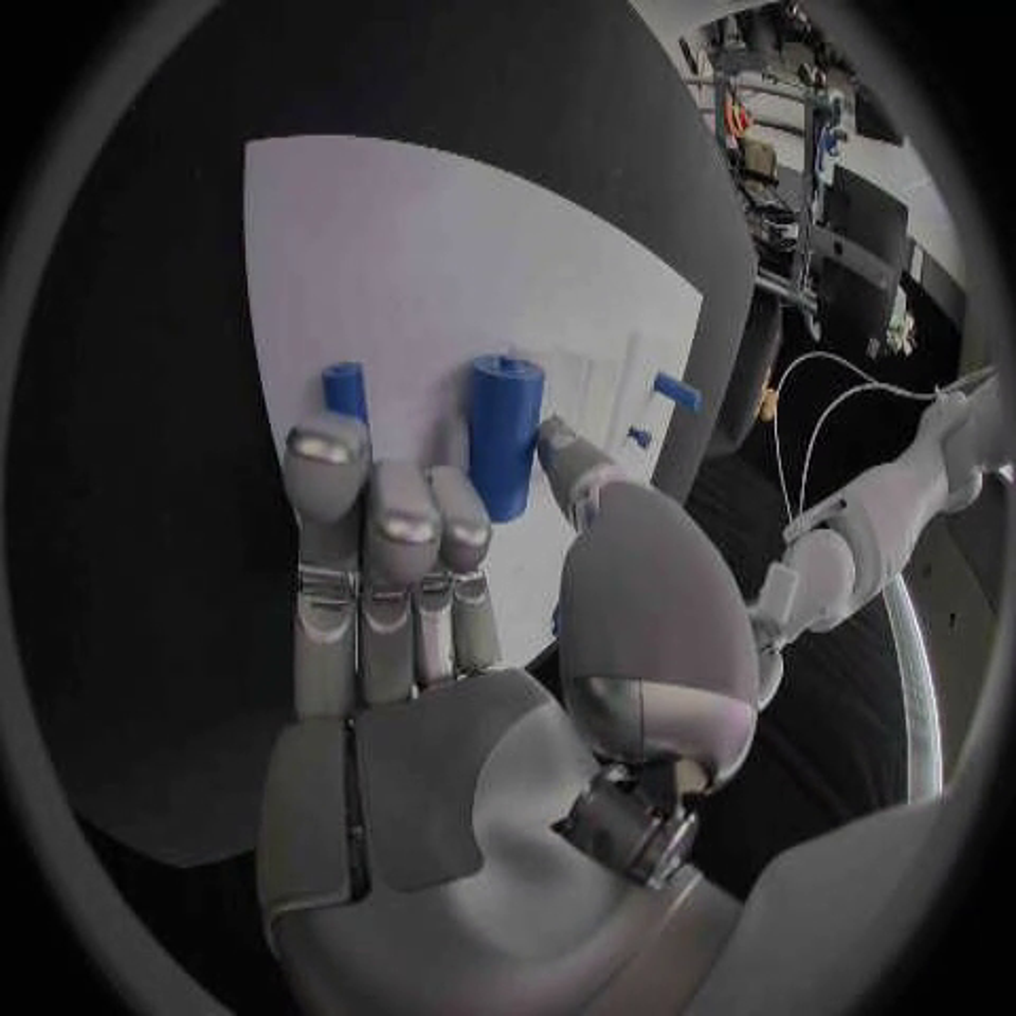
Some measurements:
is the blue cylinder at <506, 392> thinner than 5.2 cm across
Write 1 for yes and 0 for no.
1
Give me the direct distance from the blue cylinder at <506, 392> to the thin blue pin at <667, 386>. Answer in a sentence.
It comes to 18.1 cm.
